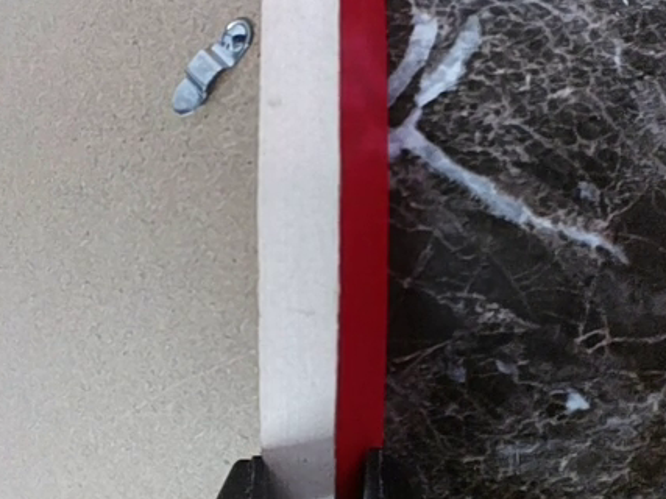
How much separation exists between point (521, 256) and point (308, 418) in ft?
0.150

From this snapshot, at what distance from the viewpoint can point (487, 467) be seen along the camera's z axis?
0.093m

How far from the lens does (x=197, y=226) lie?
0.370ft

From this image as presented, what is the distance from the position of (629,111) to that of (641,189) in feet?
0.043

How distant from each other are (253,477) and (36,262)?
0.101 meters

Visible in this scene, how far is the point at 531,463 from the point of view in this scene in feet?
0.293

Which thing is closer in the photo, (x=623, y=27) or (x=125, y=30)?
(x=623, y=27)

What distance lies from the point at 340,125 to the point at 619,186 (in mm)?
48

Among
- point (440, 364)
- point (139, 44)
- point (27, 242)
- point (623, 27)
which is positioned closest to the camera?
point (623, 27)

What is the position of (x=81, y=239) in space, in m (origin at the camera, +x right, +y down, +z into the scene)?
(-0.067, -0.002, 0.132)

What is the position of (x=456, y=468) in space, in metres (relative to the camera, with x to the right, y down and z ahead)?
(0.024, 0.043, 0.096)

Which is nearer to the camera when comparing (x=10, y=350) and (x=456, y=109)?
(x=456, y=109)

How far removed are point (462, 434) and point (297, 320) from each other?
0.039 meters

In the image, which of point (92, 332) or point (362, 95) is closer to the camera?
point (362, 95)

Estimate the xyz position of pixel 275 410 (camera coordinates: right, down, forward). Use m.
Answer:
(-0.010, 0.028, 0.090)

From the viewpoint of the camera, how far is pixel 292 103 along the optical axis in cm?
8.6

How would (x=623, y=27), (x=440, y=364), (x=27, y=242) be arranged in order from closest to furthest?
(x=623, y=27) → (x=440, y=364) → (x=27, y=242)

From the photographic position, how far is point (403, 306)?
0.328ft

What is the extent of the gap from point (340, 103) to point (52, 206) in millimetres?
99

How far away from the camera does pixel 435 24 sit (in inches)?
3.67

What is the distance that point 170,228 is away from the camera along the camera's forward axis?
11.6cm

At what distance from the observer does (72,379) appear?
13.8cm

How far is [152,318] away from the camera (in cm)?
12.1
